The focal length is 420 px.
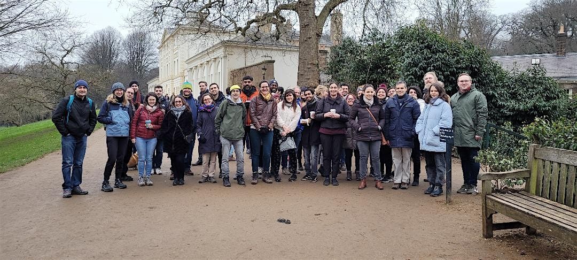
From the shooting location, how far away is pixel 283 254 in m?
4.40

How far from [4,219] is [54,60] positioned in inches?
1014

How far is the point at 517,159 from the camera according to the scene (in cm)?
625

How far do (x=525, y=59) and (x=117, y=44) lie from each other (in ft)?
195

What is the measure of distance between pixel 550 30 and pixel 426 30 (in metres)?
38.7

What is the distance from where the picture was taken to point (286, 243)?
186 inches

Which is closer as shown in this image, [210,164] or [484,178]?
[484,178]

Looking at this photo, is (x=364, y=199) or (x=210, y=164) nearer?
(x=364, y=199)

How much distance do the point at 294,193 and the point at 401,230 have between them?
2.45 meters

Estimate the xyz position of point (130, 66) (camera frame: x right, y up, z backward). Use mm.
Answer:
(-26318, 10554, -70188)

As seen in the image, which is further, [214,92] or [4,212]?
[214,92]

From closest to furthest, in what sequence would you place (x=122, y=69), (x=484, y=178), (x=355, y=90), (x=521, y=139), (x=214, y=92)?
1. (x=484, y=178)
2. (x=521, y=139)
3. (x=214, y=92)
4. (x=355, y=90)
5. (x=122, y=69)

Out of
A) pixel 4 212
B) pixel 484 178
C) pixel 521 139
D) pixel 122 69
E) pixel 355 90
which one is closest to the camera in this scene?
pixel 484 178

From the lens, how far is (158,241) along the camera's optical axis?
477cm

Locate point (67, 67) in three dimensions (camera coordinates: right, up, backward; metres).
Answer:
(-15.61, 4.43, -29.69)

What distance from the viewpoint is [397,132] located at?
24.8 ft

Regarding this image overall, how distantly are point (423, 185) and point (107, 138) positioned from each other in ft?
19.5

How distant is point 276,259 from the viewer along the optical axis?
4262 millimetres

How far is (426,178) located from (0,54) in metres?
17.7

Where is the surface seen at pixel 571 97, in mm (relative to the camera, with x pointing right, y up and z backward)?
(9808, 1119, -14570)

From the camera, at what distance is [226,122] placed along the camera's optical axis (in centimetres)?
788

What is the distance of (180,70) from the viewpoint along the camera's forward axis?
5775cm

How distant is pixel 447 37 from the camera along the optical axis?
14078 millimetres
